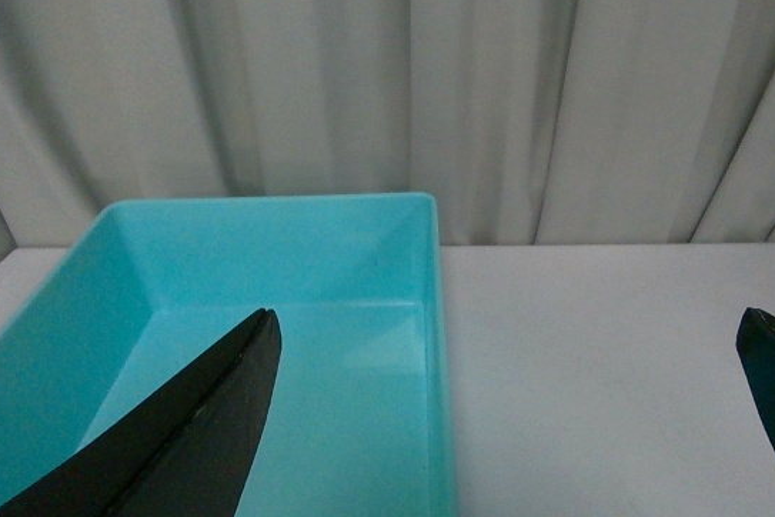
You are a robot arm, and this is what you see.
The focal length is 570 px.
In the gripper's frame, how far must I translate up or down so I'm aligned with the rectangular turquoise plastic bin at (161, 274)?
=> 0.208 meters down
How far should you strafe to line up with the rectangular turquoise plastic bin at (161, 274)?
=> 0.234 meters left
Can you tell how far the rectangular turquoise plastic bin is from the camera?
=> 0.444 meters
